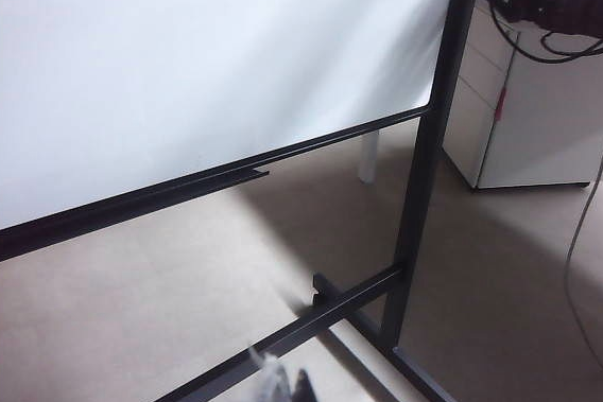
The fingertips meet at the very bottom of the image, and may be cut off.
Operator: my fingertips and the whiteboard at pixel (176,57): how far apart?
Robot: 41.6 centimeters.
